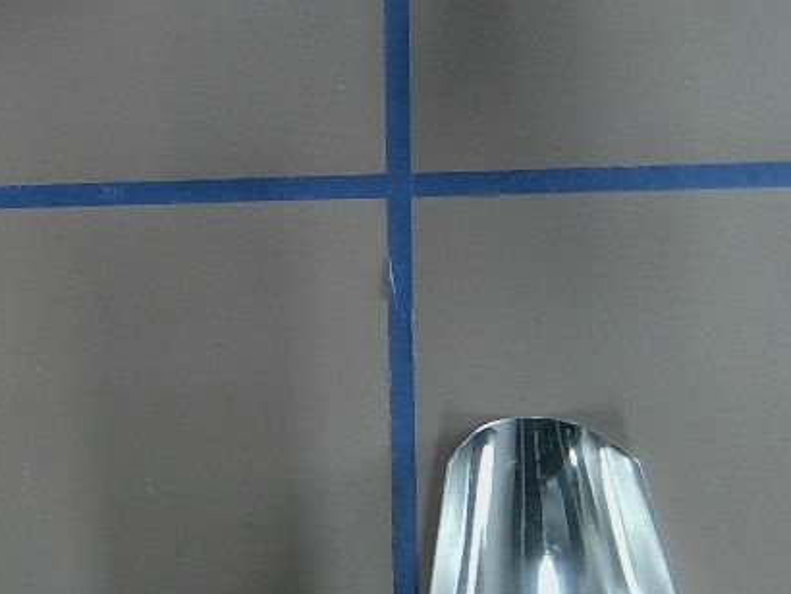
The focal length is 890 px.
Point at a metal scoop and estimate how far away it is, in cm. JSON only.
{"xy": [556, 591], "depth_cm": 33.1}
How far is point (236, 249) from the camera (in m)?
0.372
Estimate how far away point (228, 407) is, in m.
0.369
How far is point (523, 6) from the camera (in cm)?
36.2
